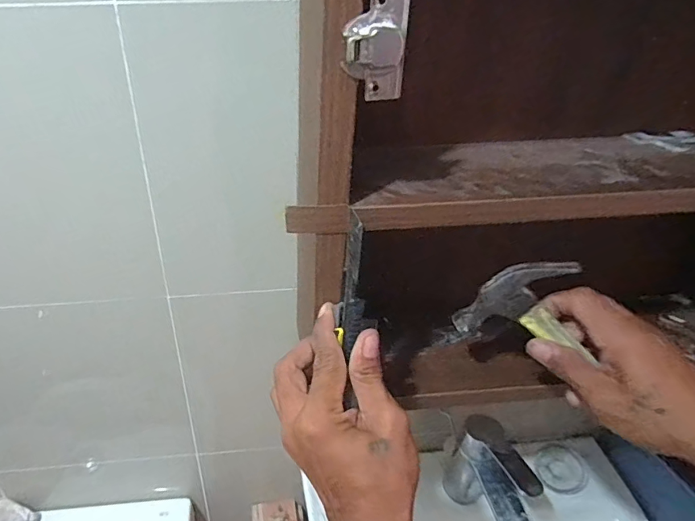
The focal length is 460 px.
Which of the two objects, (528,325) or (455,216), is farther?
(528,325)

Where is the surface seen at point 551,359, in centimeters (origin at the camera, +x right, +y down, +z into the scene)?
(16.3, 8.2, 40.5)

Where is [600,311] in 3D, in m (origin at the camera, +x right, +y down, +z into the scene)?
(0.189, 0.039, 0.384)

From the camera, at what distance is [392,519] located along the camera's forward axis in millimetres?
300

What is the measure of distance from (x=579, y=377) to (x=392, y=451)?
6.72 inches

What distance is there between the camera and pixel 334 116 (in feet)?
0.960

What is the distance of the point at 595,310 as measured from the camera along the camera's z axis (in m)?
0.385

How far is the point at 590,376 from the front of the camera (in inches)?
15.08

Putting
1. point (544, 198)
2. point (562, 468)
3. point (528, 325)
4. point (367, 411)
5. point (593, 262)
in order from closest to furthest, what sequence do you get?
1. point (367, 411)
2. point (544, 198)
3. point (528, 325)
4. point (593, 262)
5. point (562, 468)

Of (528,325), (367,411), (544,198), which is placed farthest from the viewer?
(528,325)

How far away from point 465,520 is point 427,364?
1.384 ft

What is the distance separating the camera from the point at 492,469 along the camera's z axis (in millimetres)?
626

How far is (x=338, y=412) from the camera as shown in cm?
31.2

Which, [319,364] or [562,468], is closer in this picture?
[319,364]

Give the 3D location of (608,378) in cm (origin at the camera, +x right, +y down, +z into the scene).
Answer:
(18.9, 8.8, 37.4)

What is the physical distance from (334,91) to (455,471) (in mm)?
612

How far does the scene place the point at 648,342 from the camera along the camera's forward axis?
1.205ft

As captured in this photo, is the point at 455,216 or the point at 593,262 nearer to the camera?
the point at 455,216

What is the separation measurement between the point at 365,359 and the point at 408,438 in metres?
0.060

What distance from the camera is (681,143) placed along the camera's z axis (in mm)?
466

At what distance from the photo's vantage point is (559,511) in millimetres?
720

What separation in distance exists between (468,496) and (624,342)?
42.0cm

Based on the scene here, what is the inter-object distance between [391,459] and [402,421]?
0.085 feet
